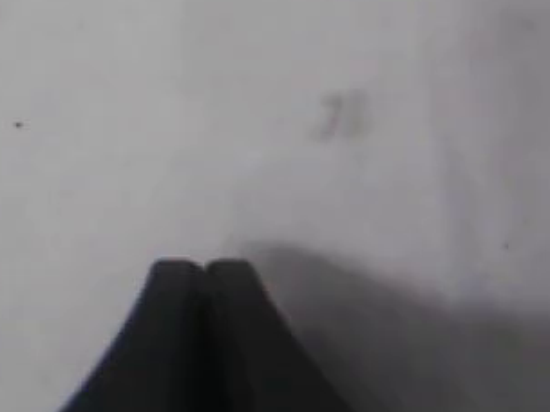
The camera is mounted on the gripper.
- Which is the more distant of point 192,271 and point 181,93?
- Point 181,93
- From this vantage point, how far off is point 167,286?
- Roughly 0.106 m
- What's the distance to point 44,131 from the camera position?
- Roughly 0.142 m
